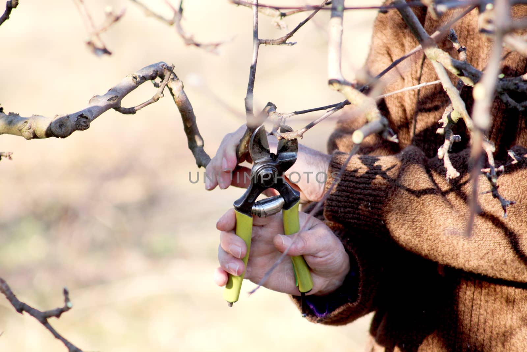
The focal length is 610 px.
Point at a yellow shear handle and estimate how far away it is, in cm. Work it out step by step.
Position in the image: (299, 259)
Opposite edges: (289, 209), (305, 292)
Size in the image = sqrt((305 - 289)^2 + (292 - 209)^2) = 85 px
Real size ≈ 10.0 cm
Depth = focal length * real size / size in the image = 610 * 10.0 / 85 = 71.8 cm
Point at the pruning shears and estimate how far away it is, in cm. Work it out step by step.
Position in the image: (269, 206)
Opposite edges: (283, 125), (302, 312)
Size in the image = sqrt((302 - 283)^2 + (312 - 125)^2) = 188 px
Real size ≈ 20.2 cm
Depth = focal length * real size / size in the image = 610 * 20.2 / 188 = 65.5 cm
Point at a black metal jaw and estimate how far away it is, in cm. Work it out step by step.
Position in the image: (270, 170)
Opposite edges: (250, 214), (282, 126)
Size in the image = sqrt((282 - 250)^2 + (214 - 126)^2) = 94 px
Real size ≈ 9.9 cm
Depth = focal length * real size / size in the image = 610 * 9.9 / 94 = 64.2 cm
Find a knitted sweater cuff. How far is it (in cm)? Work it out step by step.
Position in the image: (360, 189)
Opposite edges: (344, 224), (374, 156)
Size in the image = sqrt((374 - 344)^2 + (224 - 156)^2) = 74 px
Real size ≈ 8.7 cm
Depth = focal length * real size / size in the image = 610 * 8.7 / 74 = 71.7 cm
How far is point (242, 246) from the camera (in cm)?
67.0
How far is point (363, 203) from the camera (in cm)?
70.7
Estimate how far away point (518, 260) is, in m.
0.625
